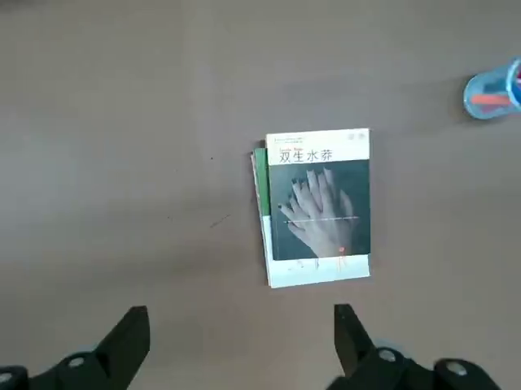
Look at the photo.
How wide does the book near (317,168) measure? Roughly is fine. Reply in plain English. I'd put it at 6 inches.
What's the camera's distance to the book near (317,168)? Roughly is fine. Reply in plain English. The camera is 20 inches from the book near (317,168).
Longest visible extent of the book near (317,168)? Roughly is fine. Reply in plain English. I'd say 9 inches.
